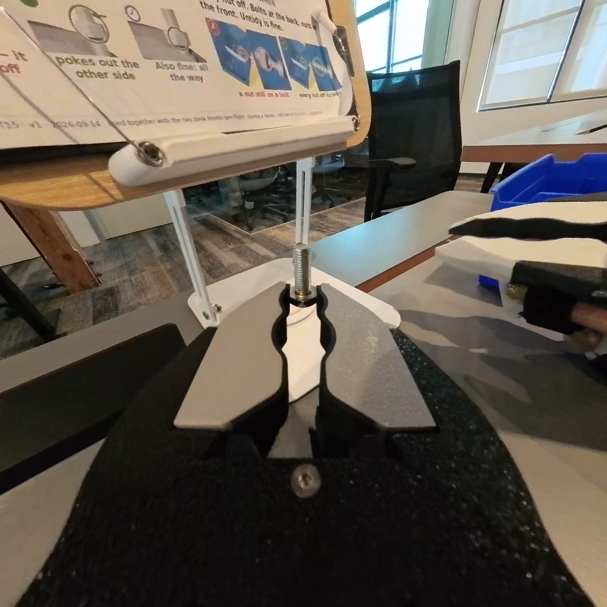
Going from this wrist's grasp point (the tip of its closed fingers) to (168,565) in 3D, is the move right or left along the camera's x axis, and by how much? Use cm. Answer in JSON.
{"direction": "left", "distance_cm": 2.1}

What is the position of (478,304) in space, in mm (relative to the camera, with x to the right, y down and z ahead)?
(182, 1, 265)

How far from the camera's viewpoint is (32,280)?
219.0 cm

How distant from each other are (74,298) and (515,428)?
2.418m

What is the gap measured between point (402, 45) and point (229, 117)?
5140mm

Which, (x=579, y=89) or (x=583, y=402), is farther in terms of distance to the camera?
(x=579, y=89)

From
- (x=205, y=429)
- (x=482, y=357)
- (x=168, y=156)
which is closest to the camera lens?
(x=205, y=429)

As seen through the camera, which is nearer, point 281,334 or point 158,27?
point 281,334

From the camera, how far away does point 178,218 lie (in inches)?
7.67

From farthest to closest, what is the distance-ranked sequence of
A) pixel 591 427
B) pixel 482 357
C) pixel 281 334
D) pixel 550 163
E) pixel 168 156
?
pixel 550 163 > pixel 482 357 > pixel 591 427 > pixel 168 156 > pixel 281 334

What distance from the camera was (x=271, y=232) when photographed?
2558mm

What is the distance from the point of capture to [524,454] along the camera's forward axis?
149 mm

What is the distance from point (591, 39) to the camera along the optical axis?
239.4 centimetres

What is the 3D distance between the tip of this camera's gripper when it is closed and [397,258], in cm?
26.7

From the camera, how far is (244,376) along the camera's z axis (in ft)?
0.250

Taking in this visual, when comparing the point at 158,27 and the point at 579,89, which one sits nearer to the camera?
the point at 158,27

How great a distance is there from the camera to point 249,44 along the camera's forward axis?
177mm

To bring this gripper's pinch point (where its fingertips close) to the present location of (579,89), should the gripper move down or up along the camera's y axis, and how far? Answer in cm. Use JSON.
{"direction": "up", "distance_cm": 213.2}

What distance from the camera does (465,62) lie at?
3.061 m

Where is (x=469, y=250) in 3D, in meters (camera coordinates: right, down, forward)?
(0.112, -0.036, 0.171)

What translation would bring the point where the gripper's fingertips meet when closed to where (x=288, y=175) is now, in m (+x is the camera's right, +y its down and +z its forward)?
(-0.194, -1.607, 3.075)

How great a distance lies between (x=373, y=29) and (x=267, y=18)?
5463 mm

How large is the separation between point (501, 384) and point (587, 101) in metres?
4.121

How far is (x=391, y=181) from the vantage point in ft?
3.942

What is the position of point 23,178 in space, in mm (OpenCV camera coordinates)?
(-124, -55, 113)

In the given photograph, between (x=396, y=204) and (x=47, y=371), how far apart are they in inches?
52.69

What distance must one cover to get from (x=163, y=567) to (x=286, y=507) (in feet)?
0.066
